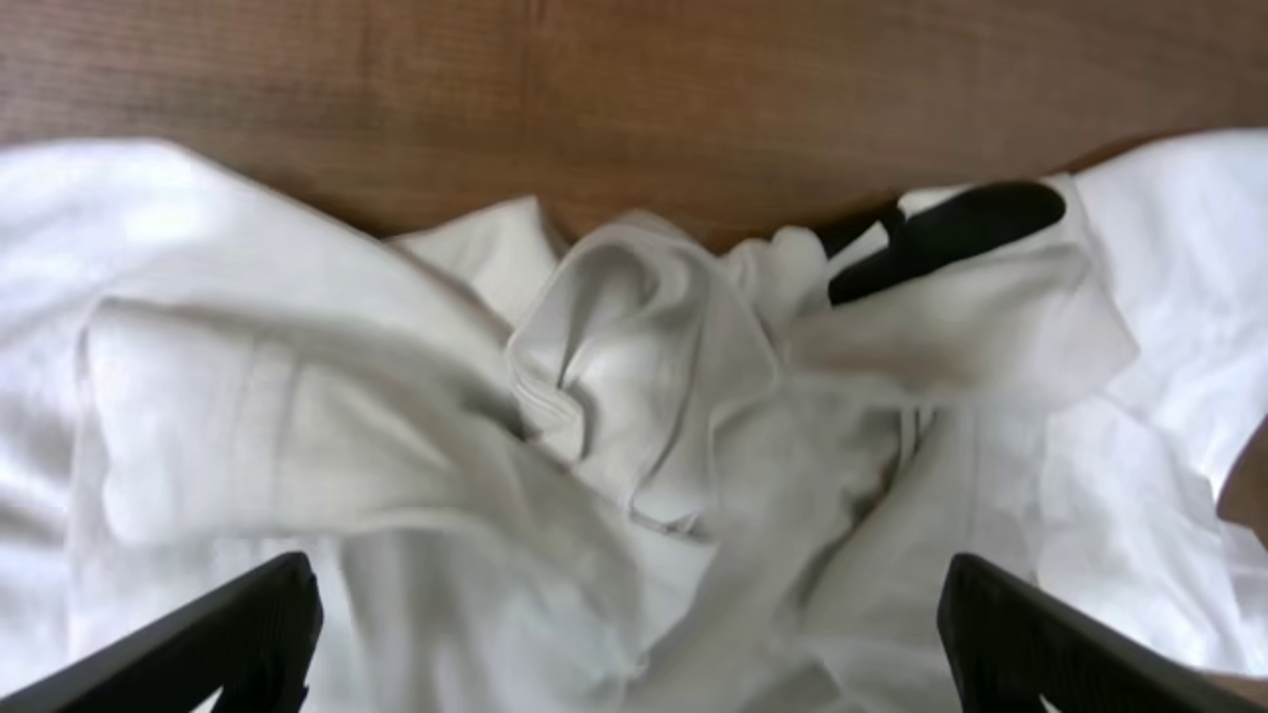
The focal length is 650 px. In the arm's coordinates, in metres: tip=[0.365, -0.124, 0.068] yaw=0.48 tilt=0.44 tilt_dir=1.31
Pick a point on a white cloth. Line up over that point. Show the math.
White cloth: pixel (565, 444)
Going straight down, the gripper lands at: (557, 472)
Gap right in the image ≈ 0.002 m
Gap up in the image ≈ 0.007 m
Image right, in the arm's axes = (cos(yaw), sin(yaw)) = (cos(0.48), sin(0.48)) = (0.887, 0.462)
Image up, in the arm's axes = (-sin(yaw), cos(yaw)) = (-0.462, 0.887)
Move = gap right * image right + gap up * image up = 0.002 * (0.887, 0.462) + 0.007 * (-0.462, 0.887) = (-0.001, 0.007) m
New position = tip + move = (0.365, -0.124) + (-0.001, 0.007) = (0.364, -0.117) m
Length of the move = sqrt((-0.001)^2 + 0.007^2) = 0.007 m
Lined up before the move (within 0.02 m)? 0.007 < 0.02, so yes
